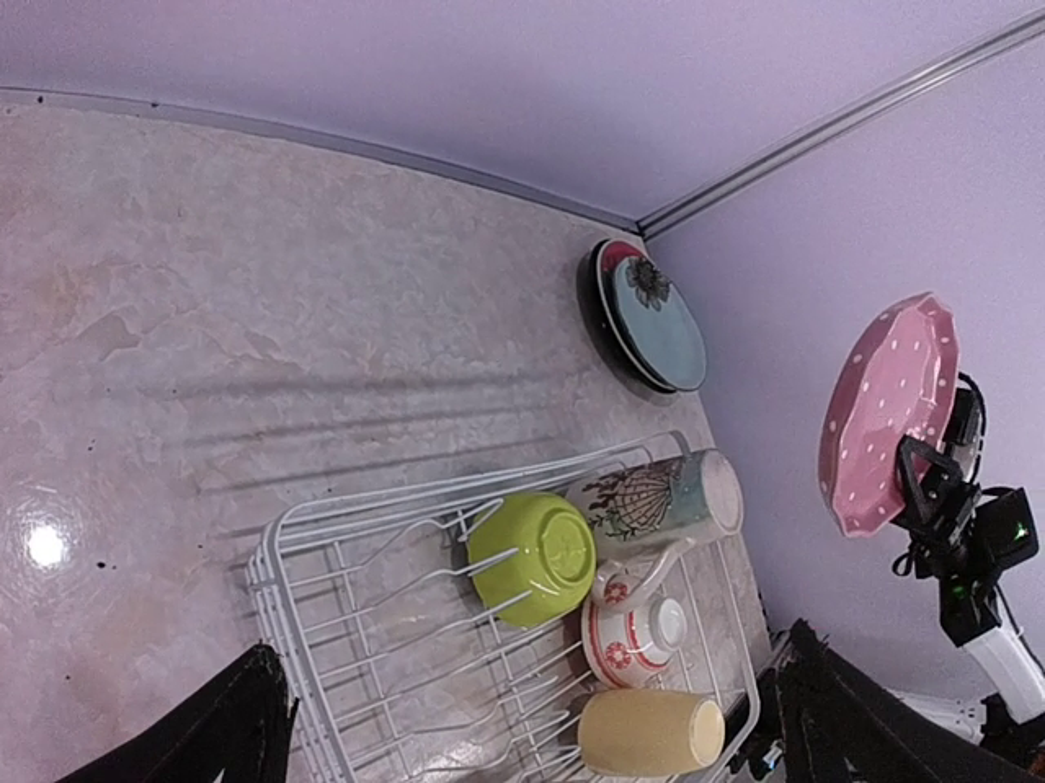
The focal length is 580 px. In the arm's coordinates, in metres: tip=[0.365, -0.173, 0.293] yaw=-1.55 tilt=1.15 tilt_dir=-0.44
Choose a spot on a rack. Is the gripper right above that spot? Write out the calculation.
Rack: pixel (415, 685)
Where the gripper would land: (189, 657)
Error right in the image: about 0.162 m
Error up in the image: about -0.002 m
Image right, in the arm's axes = (cos(yaw), sin(yaw)) = (cos(-1.55), sin(-1.55)) = (0.021, -1.000)
Image up, in the arm's axes = (-sin(yaw), cos(yaw)) = (1.000, 0.021)
Move = error right * image right + error up * image up = 0.162 * (0.021, -1.000) + (-0.002) * (1.000, 0.021) = (0.001, -0.162) m
New position = tip + move = (0.365, -0.173) + (0.001, -0.162) = (0.366, -0.335) m
Length of the move = sqrt(0.001^2 + (-0.162)^2) = 0.162 m
Lined up (within 0.02 m)? 0.162 >= 0.02, so no
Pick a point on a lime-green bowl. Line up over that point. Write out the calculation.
Lime-green bowl: pixel (552, 563)
Where the gripper would land: (189, 657)
Error right in the image: about 0.231 m
Error up in the image: about 0.088 m
Image right, in the arm's axes = (cos(yaw), sin(yaw)) = (cos(-1.55), sin(-1.55)) = (0.021, -1.000)
Image up, in the arm's axes = (-sin(yaw), cos(yaw)) = (1.000, 0.021)
Move = error right * image right + error up * image up = 0.231 * (0.021, -1.000) + 0.088 * (1.000, 0.021) = (0.093, -0.229) m
New position = tip + move = (0.365, -0.173) + (0.093, -0.229) = (0.458, -0.402) m
Length of the move = sqrt(0.093^2 + (-0.229)^2) = 0.247 m
Lined up before moving (within 0.02 m)? 0.247 >= 0.02, so no
